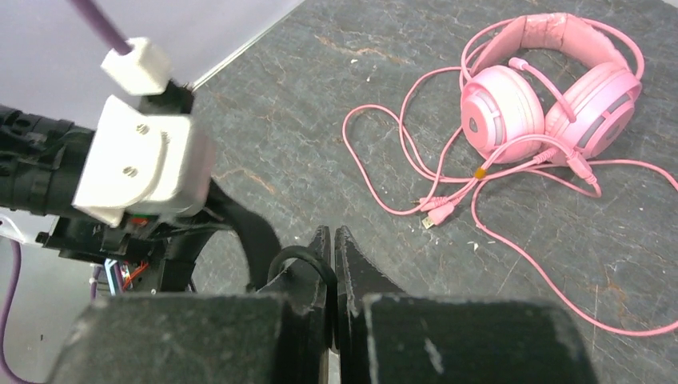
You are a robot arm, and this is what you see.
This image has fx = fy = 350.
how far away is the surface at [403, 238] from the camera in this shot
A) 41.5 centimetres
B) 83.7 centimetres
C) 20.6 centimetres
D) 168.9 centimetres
A)
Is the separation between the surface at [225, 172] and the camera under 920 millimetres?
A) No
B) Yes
B)
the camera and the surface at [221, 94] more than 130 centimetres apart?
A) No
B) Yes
A)
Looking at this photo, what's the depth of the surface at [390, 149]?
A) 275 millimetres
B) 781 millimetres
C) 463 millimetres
C)
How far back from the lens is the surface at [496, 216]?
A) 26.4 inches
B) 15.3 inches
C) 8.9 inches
B)
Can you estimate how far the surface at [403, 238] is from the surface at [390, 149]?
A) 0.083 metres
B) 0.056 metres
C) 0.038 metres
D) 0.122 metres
D)
